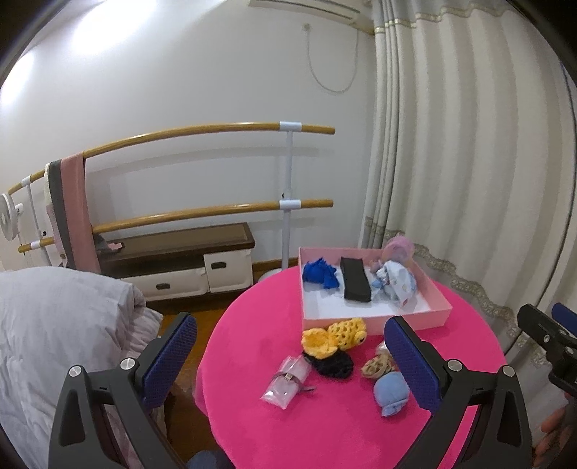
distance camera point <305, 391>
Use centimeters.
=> Approximately 29.4 centimeters.
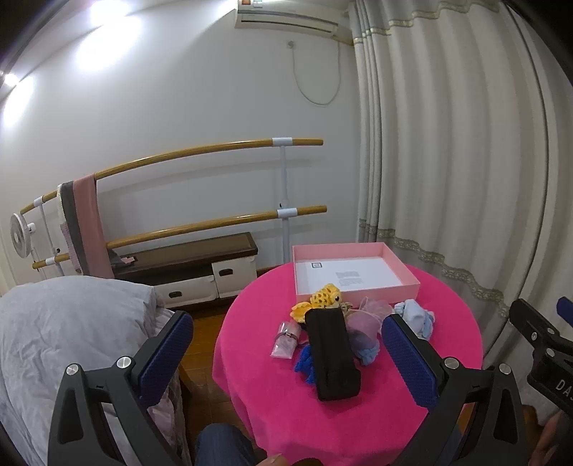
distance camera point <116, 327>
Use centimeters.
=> Approximately 49.5 centimeters.
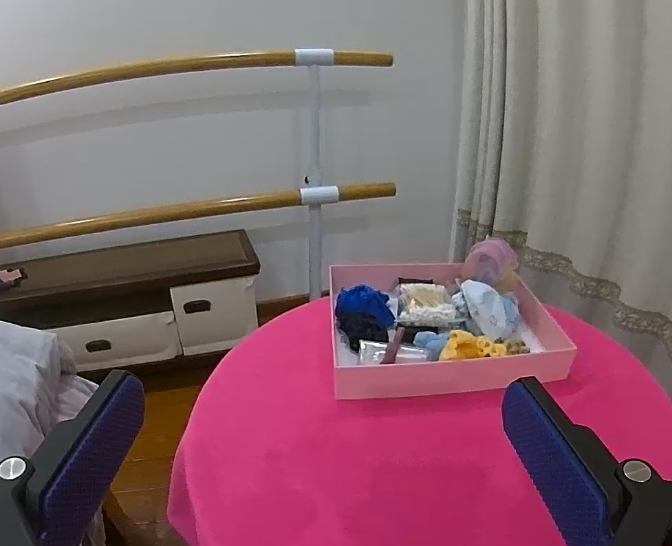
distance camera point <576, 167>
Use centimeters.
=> Approximately 134.8 centimeters.
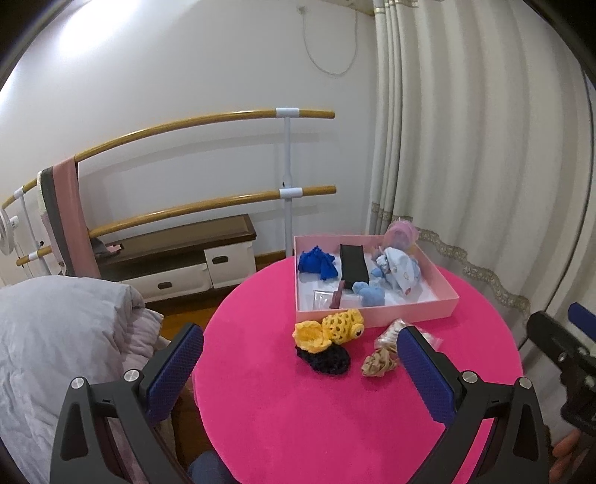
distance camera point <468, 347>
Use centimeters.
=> Approximately 32.4 centimeters.
